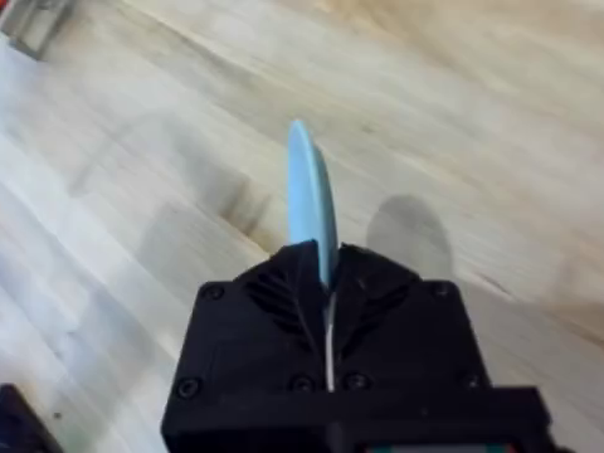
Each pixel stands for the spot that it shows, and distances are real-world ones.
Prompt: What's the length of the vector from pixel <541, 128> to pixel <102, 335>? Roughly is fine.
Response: 46 cm

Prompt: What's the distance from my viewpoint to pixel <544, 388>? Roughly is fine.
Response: 33 cm

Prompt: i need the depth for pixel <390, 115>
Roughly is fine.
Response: 41 cm

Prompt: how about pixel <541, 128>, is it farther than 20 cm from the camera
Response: yes

